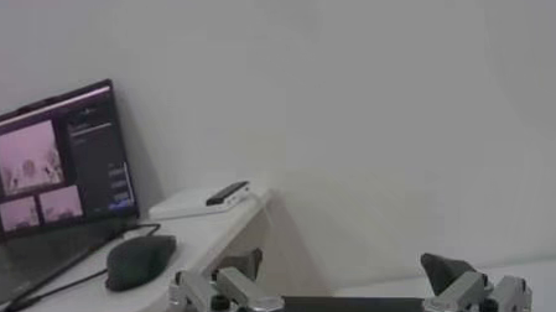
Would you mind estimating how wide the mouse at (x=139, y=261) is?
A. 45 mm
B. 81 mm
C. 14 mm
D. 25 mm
B
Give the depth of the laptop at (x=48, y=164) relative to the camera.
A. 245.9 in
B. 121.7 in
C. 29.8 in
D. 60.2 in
C
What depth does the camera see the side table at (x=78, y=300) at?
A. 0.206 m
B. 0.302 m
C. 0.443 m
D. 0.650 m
C
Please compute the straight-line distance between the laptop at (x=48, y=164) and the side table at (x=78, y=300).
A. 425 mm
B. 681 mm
A
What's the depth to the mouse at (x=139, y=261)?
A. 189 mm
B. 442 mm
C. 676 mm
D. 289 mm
B
